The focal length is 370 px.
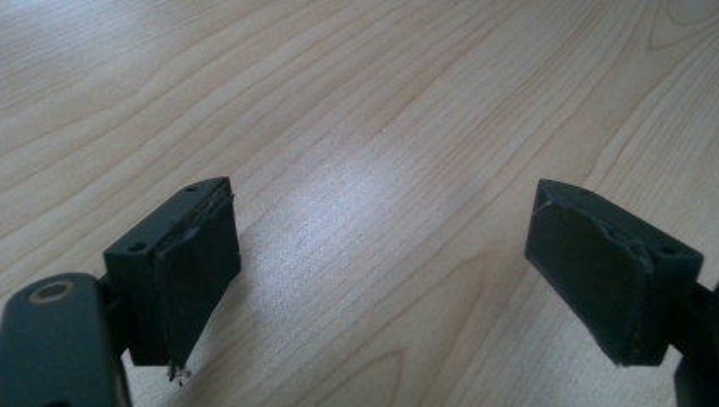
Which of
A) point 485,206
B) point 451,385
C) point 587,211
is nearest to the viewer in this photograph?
point 587,211

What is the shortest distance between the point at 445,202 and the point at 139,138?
10.3 cm

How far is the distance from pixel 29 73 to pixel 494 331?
0.574 feet

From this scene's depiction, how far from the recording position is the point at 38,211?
0.350ft

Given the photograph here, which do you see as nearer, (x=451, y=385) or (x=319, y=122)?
(x=451, y=385)

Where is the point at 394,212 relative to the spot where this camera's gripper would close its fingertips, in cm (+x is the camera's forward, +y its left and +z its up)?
(1.2, -0.6, -0.8)

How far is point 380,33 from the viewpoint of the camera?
0.507 ft

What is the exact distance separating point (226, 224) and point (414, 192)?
0.204ft

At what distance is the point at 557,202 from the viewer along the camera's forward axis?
0.255ft

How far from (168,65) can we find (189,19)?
0.025m

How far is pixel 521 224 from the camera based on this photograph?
123 millimetres

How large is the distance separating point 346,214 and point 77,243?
0.078 m

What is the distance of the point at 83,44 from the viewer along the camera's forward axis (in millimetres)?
135

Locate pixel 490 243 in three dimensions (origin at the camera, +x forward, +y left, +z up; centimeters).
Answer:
(11.8, -4.2, -1.3)

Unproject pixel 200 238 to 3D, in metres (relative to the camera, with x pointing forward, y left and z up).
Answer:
(0.076, 0.033, -0.007)

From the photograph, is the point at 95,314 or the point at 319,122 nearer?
the point at 95,314

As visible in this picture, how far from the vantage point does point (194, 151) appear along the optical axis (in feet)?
0.396

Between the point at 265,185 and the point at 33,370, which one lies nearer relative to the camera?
the point at 33,370

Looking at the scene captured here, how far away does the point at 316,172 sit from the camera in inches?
4.83

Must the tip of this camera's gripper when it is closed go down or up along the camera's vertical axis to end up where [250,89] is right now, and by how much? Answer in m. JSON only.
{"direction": "up", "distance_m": 0.037}

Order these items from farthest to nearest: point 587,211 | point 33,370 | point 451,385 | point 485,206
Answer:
point 485,206
point 451,385
point 587,211
point 33,370

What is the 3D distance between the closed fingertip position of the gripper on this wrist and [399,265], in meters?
0.025

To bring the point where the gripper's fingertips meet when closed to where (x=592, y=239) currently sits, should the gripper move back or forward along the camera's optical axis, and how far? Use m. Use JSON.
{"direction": "back", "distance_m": 0.036}

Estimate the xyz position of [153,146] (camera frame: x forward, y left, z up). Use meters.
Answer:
(0.120, 0.068, 0.019)

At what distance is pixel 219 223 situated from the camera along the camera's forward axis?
0.084m

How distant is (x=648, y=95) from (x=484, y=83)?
7.4 centimetres

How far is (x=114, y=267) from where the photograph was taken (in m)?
0.063
